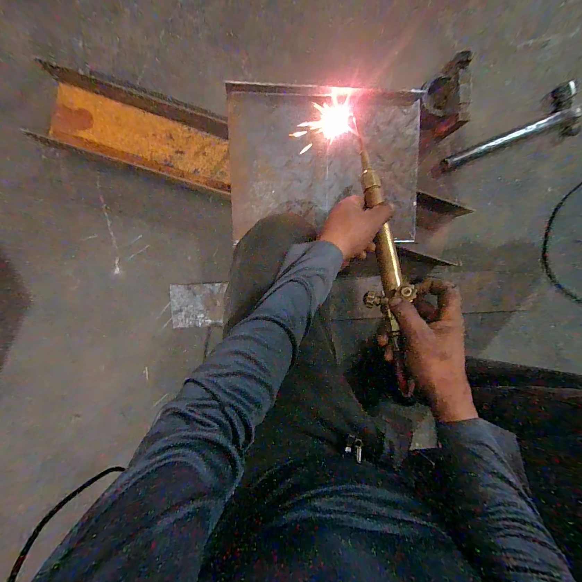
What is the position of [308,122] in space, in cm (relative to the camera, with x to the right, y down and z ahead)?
(3.2, -31.3, 49.7)

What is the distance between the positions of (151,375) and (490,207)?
891 millimetres

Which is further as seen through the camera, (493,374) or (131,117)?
(131,117)

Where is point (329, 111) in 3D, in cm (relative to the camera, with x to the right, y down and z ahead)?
(7.2, -33.5, 50.1)

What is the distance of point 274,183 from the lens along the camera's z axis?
0.506 metres

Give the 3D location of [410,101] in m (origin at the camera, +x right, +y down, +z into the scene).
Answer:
(0.233, -0.370, 0.523)

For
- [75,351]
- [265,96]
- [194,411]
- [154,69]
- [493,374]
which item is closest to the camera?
[194,411]

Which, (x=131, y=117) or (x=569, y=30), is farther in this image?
(x=569, y=30)

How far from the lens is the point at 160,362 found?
2.051ft

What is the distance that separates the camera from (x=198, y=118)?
0.528 metres

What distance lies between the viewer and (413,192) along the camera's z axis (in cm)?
54.5

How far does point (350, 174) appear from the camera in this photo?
524mm

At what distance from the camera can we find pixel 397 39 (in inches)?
23.48

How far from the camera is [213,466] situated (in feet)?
0.830

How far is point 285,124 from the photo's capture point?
19.33 inches

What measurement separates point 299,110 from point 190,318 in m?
0.483

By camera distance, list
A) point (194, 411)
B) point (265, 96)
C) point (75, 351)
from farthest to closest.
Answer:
point (75, 351) → point (265, 96) → point (194, 411)

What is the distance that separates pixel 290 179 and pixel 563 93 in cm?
68.0

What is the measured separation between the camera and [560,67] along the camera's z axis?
617 mm

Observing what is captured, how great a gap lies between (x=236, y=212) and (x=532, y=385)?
1.746ft

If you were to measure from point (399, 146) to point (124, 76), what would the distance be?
0.574 m

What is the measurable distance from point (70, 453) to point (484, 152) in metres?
1.165

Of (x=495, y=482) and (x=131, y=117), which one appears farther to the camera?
(x=131, y=117)
